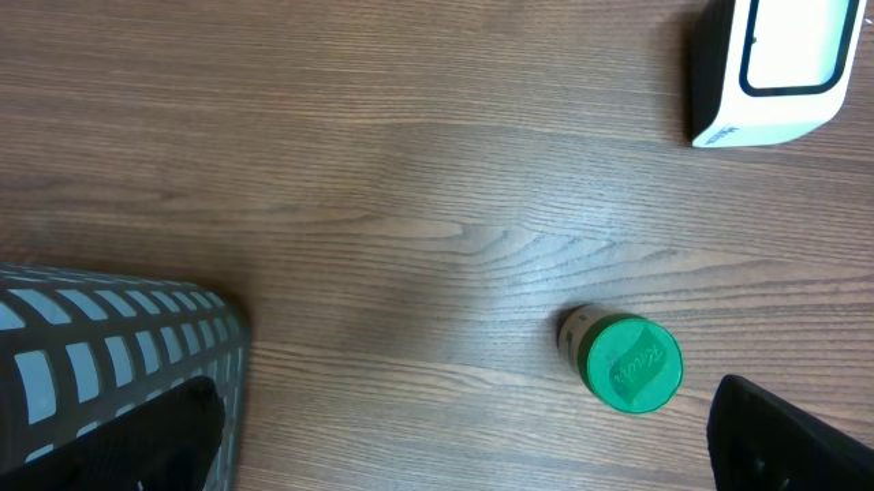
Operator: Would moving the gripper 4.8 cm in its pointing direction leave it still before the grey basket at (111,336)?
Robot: Yes
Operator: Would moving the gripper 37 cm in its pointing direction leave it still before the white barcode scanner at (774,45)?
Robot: No
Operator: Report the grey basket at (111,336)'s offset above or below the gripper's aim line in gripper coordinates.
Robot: 53 mm down
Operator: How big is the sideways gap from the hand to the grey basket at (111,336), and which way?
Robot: 149 mm to the left
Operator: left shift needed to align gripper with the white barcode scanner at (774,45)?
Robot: No
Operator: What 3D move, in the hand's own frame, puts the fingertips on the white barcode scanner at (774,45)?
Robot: 237 mm to the right, 64 mm up, 270 mm forward
